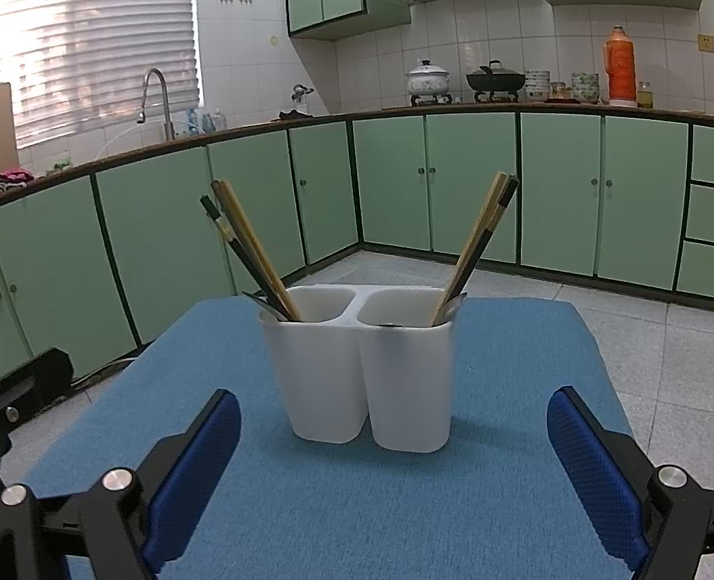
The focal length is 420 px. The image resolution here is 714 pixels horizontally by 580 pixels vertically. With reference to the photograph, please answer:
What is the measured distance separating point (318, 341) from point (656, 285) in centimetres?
165.7

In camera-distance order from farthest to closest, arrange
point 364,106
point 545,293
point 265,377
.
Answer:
point 364,106
point 545,293
point 265,377

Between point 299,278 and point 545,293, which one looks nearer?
point 545,293

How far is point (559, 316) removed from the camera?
1.611 feet

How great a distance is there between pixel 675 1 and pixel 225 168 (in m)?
2.170

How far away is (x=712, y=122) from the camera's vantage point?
99.8cm

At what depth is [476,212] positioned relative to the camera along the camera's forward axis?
1.851 meters

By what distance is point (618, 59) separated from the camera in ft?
3.927

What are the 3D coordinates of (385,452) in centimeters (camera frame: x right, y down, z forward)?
(2.2, 13.6, 33.0)

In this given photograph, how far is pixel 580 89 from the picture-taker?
1.380 meters

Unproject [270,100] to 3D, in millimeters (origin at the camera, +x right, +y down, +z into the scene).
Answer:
(-542, -1137, 2307)

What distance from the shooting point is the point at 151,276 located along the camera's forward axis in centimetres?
146.1

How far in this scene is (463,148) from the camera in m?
1.756

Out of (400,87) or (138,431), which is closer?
(138,431)

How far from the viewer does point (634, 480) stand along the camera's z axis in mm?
67

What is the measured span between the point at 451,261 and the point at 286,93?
1.467 m

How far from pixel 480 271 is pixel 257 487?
70.02 inches
